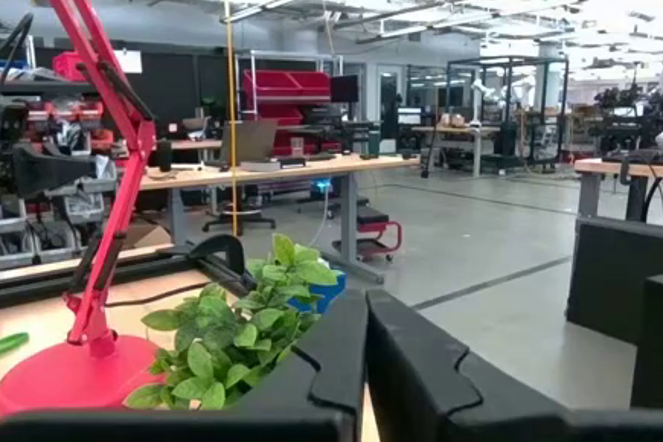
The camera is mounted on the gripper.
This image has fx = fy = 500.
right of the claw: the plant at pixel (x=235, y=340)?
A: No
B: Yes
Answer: A
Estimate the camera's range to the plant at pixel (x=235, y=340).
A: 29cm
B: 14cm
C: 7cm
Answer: A
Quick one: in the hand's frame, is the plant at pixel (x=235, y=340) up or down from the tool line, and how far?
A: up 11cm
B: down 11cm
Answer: B
